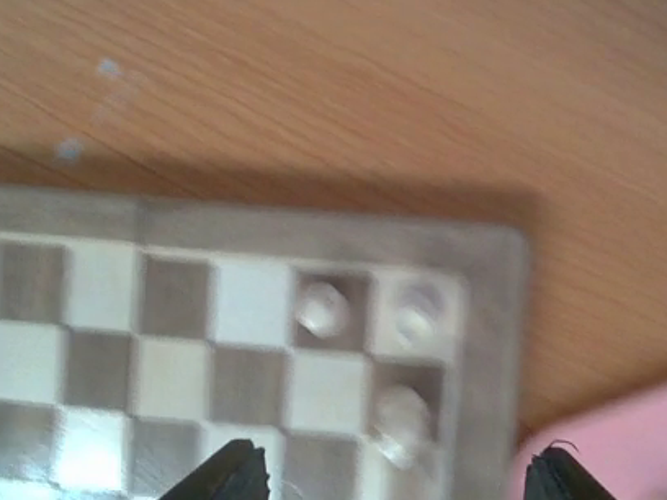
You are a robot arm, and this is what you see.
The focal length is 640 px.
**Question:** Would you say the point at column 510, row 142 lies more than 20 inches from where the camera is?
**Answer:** No

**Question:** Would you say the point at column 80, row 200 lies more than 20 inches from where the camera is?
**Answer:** No

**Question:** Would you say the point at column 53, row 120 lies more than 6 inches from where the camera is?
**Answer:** Yes

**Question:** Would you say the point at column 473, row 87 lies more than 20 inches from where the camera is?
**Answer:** No

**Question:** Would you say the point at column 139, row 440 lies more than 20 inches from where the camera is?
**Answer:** No

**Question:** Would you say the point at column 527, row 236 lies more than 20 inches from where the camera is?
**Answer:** No

